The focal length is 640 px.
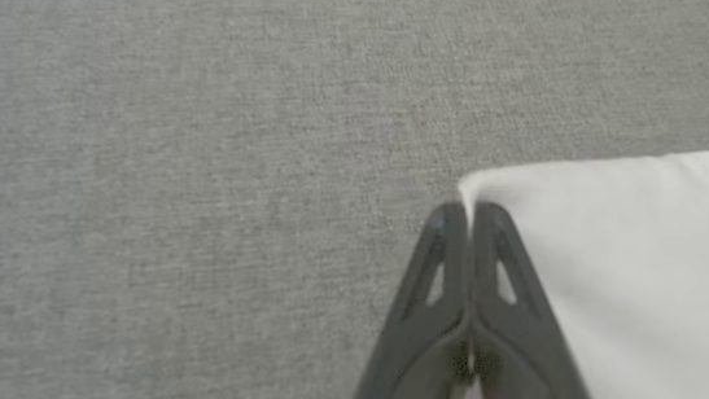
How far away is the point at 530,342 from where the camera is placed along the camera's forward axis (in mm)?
76

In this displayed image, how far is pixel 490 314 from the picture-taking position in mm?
81

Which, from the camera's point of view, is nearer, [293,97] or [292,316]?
[292,316]

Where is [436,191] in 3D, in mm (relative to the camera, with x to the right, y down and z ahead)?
(20, -2, 151)

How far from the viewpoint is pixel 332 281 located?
0.14m

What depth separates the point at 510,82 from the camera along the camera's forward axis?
0.17 meters

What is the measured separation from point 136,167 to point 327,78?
0.168 ft

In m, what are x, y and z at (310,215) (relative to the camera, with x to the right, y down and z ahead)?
(-0.010, 0.004, 0.149)

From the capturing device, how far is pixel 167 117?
0.16 m

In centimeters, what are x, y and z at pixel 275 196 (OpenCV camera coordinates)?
(-1.8, -0.1, 15.1)

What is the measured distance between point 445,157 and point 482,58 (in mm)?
38

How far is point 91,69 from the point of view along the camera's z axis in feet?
0.57

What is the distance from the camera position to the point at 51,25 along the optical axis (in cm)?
18.1

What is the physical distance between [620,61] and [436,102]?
0.193 feet

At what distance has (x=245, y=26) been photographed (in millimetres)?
181

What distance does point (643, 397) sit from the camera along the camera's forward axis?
0.12 metres

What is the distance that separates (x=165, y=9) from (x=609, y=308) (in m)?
0.14

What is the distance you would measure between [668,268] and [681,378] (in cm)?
2.4

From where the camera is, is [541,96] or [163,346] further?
[541,96]

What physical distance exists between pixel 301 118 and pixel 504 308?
0.312 ft
